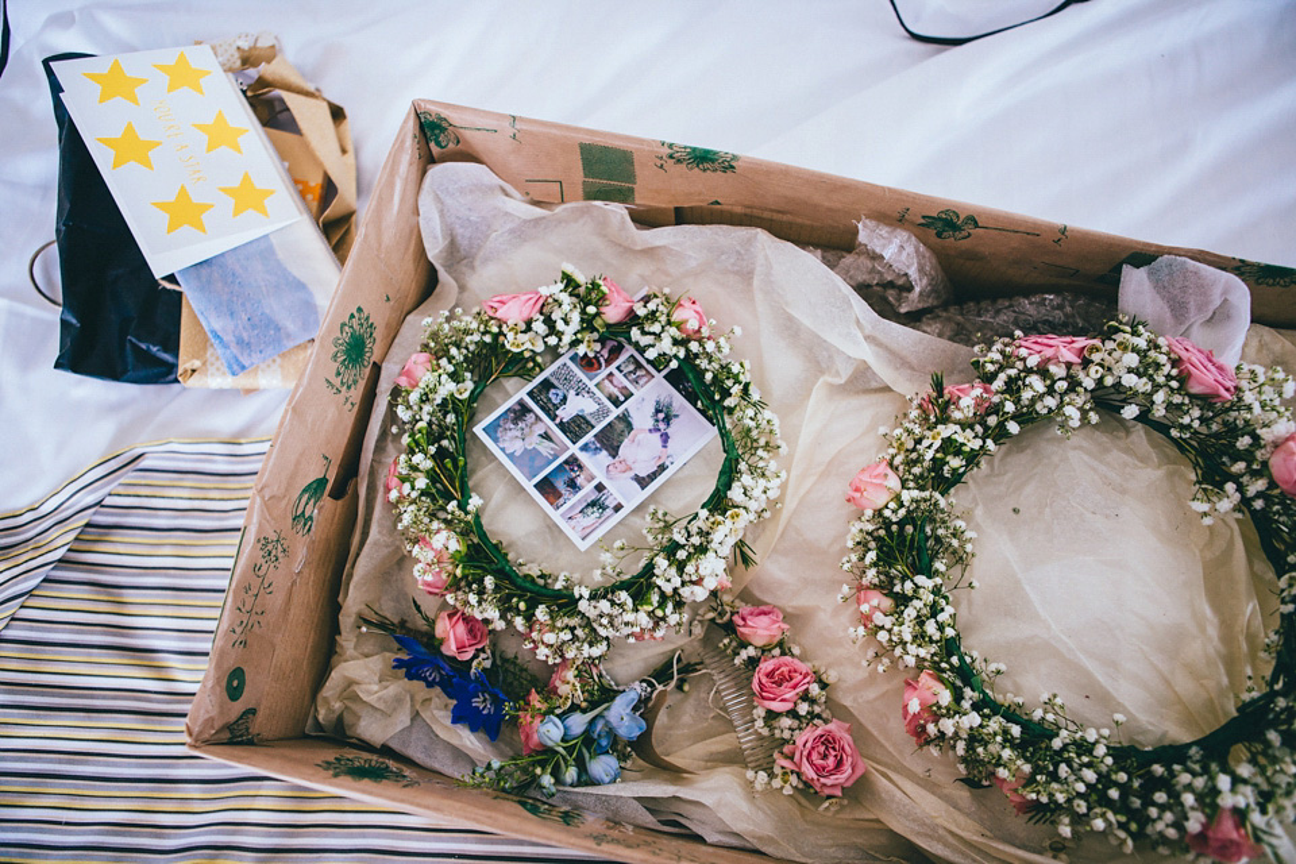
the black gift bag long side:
21.7cm
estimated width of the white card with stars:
10.4cm
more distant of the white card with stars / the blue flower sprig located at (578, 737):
The white card with stars
